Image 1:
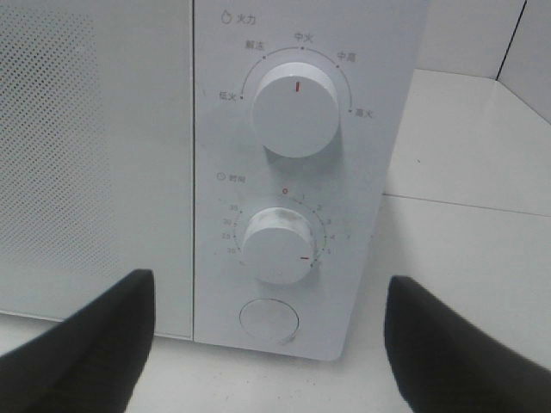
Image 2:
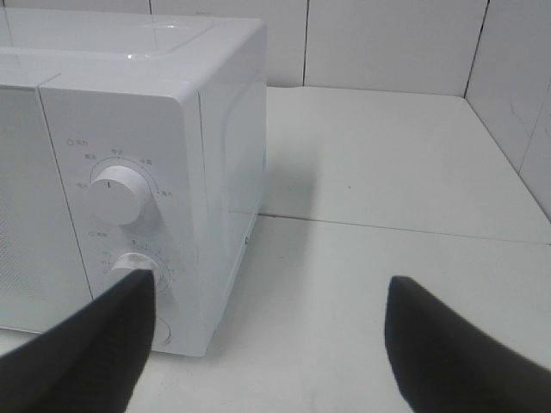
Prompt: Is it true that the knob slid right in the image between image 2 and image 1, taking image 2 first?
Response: Yes.

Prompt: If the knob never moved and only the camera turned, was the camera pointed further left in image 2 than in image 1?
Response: No.

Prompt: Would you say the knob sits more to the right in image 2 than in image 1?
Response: No.

